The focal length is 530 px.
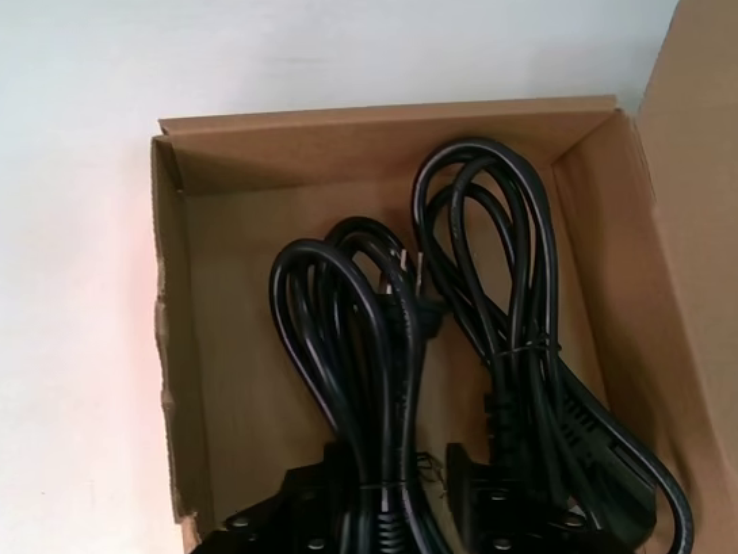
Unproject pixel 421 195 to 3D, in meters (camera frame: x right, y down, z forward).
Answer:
(0.020, -0.031, 0.205)

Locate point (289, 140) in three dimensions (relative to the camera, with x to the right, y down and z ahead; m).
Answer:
(-0.029, -0.049, 0.191)

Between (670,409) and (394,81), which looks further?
(394,81)

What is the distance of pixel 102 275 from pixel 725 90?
0.258m

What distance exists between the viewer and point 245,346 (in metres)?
0.211

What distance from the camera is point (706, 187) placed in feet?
0.663

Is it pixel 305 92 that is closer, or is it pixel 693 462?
pixel 693 462

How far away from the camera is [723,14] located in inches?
8.22

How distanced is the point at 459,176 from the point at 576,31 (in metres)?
0.152

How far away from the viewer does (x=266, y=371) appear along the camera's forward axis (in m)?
0.210

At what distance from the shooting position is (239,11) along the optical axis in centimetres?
25.1

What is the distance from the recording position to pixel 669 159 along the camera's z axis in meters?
0.204

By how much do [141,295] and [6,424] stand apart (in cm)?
6.6

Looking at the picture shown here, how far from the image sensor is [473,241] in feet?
0.780

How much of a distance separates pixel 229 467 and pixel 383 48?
0.672 feet

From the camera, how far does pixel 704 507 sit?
19.1cm
